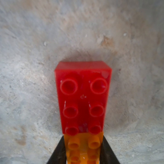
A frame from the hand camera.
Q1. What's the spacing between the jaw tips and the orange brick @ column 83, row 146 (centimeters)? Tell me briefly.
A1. Looks like 2.1 centimeters.

